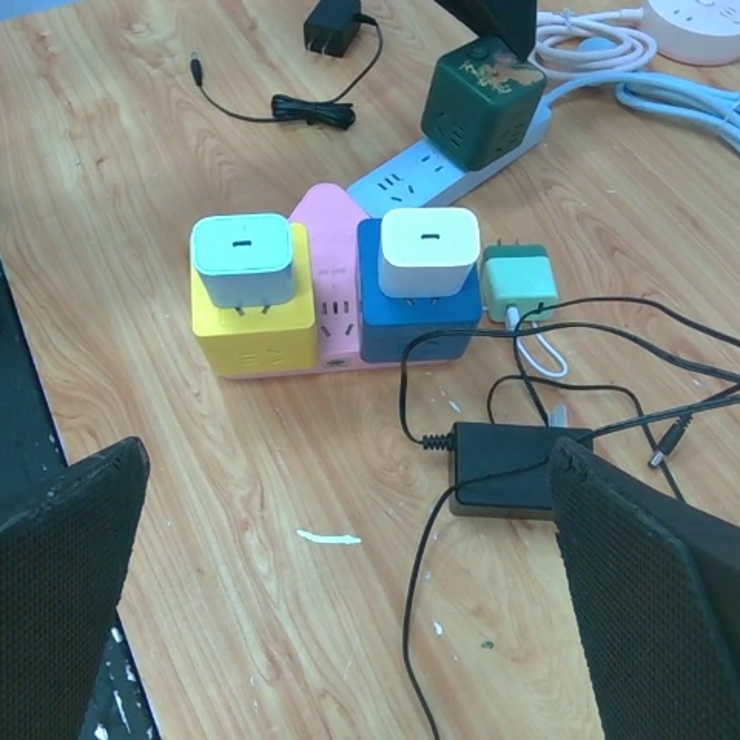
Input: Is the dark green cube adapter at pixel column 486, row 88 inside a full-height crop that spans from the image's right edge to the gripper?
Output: yes
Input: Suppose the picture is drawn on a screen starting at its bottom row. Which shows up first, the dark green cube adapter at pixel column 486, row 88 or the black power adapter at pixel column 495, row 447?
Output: the black power adapter
